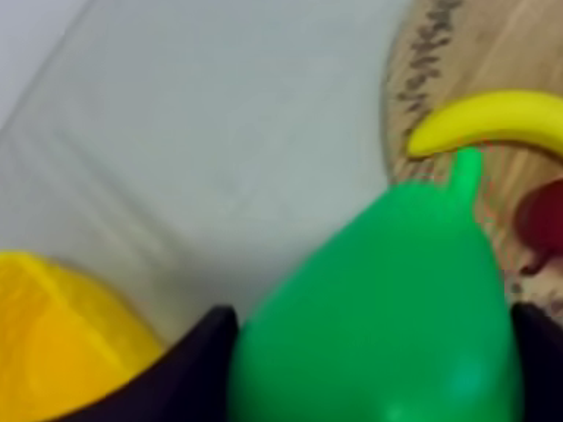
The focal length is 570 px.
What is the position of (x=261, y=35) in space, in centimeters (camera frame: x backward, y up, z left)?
(-42.2, 13.4, 1.7)

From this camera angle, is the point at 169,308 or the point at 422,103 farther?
the point at 169,308

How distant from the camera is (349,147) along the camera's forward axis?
1.305ft

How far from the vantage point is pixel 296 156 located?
40.9cm

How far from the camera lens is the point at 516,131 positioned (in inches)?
13.15

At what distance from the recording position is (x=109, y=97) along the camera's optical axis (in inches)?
18.16

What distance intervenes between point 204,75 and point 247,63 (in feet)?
0.12

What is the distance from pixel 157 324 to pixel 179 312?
23mm

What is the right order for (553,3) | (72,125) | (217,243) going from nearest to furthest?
(553,3) → (217,243) → (72,125)

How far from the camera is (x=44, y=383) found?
1.457ft

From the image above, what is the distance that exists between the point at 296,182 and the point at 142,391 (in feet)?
1.06

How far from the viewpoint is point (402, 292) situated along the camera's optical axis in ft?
0.36

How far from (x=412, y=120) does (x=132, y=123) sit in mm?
226

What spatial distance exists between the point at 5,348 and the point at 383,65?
0.36m

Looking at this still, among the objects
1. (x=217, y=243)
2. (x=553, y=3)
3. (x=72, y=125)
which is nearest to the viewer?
(x=553, y=3)

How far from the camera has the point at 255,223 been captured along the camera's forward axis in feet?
1.36

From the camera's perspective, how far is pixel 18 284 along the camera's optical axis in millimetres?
373

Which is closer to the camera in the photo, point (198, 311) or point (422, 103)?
point (422, 103)

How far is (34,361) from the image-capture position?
0.44 metres

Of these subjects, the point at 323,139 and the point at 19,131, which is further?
the point at 19,131

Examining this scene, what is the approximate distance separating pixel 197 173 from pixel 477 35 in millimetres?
229

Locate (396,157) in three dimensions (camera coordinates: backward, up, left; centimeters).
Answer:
(-37.8, 3.6, -7.7)

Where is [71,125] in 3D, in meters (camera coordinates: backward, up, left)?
(-0.472, 0.075, 0.187)
